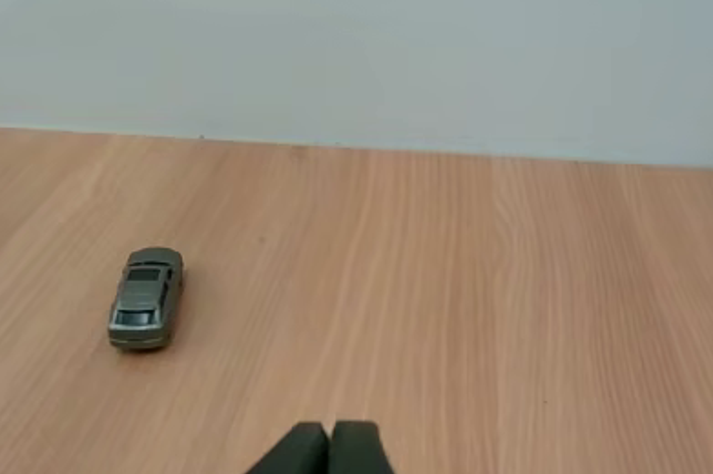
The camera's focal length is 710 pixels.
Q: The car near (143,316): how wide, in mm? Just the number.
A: 26
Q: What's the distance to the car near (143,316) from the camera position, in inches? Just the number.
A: 12.2
